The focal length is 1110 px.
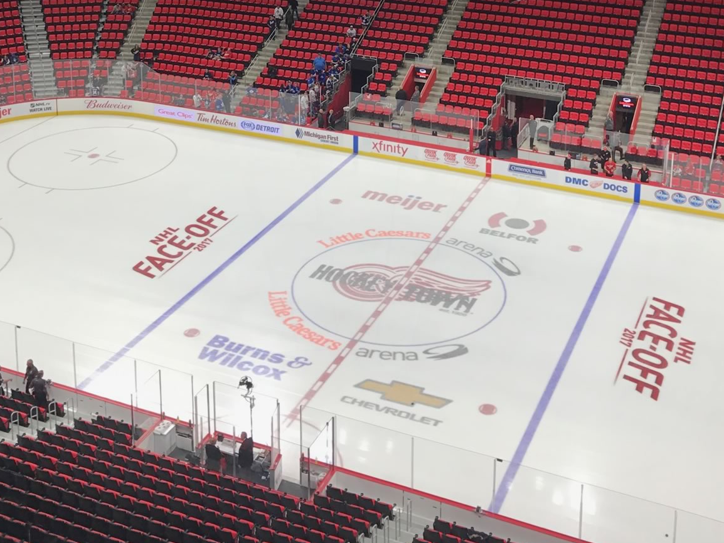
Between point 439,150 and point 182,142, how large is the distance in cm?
747

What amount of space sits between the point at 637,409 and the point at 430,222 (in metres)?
8.75

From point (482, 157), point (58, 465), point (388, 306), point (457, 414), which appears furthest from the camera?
point (482, 157)

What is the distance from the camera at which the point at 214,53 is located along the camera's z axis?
3507 cm

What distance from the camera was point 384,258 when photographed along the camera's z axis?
82.3 ft

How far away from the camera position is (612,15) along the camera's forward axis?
33.2 m

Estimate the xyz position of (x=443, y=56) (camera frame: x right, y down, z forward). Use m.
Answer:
(2.47, -6.54, 33.56)

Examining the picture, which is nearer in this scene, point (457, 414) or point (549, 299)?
point (457, 414)

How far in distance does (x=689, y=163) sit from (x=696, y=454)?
1098cm

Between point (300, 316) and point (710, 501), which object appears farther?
point (300, 316)

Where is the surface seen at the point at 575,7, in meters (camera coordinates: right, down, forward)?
(6.49, -8.01, 33.58)

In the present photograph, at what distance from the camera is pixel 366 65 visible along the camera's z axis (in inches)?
1327

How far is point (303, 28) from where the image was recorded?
116ft

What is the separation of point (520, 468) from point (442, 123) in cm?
1635

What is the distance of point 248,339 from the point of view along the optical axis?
2154cm

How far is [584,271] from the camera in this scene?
2457 cm

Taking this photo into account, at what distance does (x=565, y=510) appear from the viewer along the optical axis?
15607mm

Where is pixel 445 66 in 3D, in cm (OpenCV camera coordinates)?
(250, -617, 3329)

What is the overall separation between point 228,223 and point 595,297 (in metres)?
8.89

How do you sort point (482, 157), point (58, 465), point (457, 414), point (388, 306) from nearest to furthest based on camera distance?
point (58, 465)
point (457, 414)
point (388, 306)
point (482, 157)

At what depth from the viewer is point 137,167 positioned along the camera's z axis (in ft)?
98.1

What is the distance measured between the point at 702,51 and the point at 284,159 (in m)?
12.2

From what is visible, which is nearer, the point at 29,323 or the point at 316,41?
the point at 29,323
